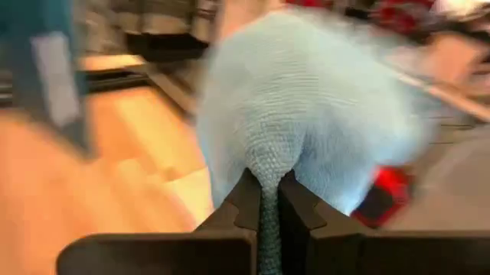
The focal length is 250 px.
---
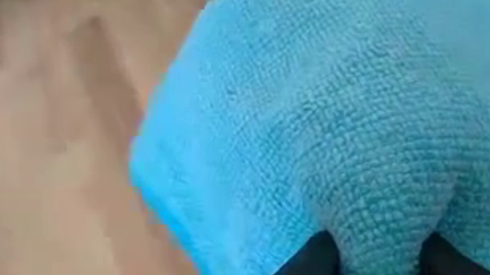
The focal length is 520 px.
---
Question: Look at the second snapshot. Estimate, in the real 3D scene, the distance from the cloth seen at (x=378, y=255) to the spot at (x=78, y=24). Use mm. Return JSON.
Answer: {"value_mm": 448}

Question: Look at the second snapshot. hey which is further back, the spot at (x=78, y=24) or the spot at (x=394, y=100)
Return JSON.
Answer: {"value": "spot at (x=78, y=24)"}

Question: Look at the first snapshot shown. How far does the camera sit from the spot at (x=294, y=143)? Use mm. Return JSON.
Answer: {"value_mm": 91}

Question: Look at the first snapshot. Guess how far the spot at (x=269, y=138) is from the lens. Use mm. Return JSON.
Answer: {"value_mm": 90}

